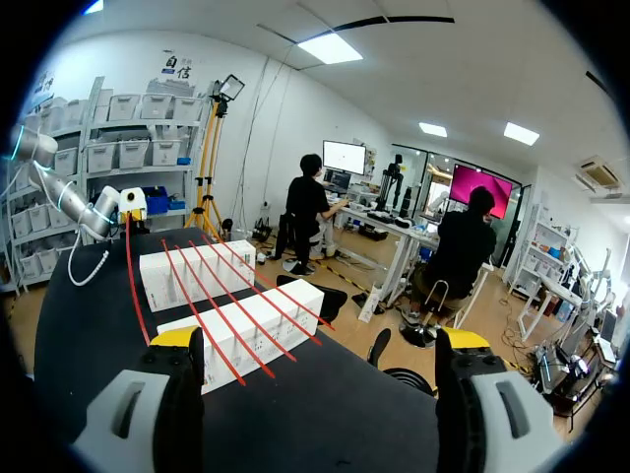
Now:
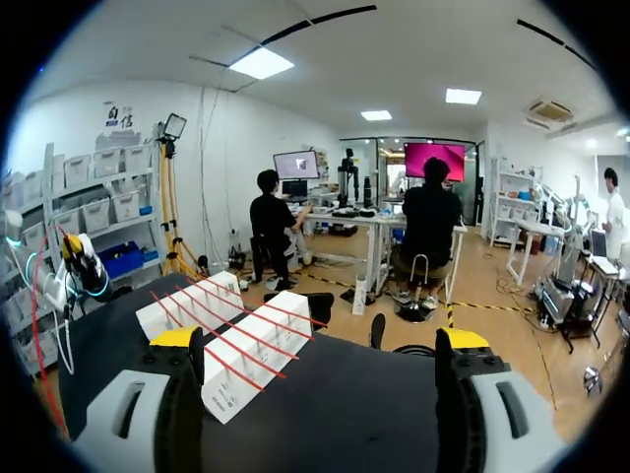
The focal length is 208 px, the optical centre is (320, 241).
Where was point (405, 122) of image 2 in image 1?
[459, 144]
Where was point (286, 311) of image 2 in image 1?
[298, 303]
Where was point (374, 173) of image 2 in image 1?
[417, 186]
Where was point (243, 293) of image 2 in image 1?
[258, 266]
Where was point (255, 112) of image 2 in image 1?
[315, 95]
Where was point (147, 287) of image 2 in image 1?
[164, 233]
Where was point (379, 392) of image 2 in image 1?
[365, 415]
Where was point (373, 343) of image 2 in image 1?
[372, 357]
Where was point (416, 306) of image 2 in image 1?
[422, 331]
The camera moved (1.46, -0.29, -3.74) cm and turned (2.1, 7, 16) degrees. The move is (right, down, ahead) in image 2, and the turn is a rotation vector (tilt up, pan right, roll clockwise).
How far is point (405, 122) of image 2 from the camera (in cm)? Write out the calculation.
Same point in image 1: (459, 144)
Lens distortion: too large to triangulate
Depth by eye ≈ 423.9 cm
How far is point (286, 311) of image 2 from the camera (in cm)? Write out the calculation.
Same point in image 1: (298, 303)
Lens distortion: small
Corrected for the turn = (298, 303) rotated by (-2.1, -7, -16) degrees = (291, 320)
Disparity in y = 320 - 311 = 9 px, too small to triangulate
Depth by eye ≈ 34.9 cm
